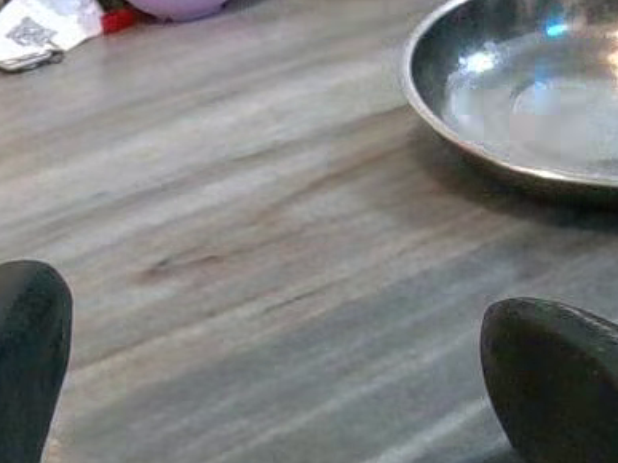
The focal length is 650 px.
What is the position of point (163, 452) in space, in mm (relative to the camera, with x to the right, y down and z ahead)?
(-38, 57, 160)

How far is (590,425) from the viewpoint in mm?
78

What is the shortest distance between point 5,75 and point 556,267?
0.439m

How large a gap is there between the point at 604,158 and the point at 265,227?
0.459 ft

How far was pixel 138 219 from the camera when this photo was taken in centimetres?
26.8

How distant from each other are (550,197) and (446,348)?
3.54 inches

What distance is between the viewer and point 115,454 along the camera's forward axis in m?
0.160

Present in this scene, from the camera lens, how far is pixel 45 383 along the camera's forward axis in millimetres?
85

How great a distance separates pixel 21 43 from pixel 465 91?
397 millimetres

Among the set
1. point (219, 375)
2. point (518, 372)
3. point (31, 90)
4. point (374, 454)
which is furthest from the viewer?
point (31, 90)

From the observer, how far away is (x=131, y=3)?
578 mm

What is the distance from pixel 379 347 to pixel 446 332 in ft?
0.068

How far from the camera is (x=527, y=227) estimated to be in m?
0.241

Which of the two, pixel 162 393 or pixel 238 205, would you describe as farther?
pixel 238 205

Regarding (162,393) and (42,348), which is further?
(162,393)

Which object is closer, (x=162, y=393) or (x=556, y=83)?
(x=162, y=393)

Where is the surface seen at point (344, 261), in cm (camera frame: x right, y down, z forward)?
(1.2, 1.1, 23.0)

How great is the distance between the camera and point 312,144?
1.043 feet

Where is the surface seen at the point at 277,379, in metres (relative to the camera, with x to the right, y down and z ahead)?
(-0.009, 0.042, 0.181)

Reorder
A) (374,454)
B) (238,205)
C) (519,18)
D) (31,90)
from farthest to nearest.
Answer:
(31,90) > (519,18) > (238,205) > (374,454)

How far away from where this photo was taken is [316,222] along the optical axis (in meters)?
0.254

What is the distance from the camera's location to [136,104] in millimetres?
397

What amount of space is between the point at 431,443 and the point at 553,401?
80mm
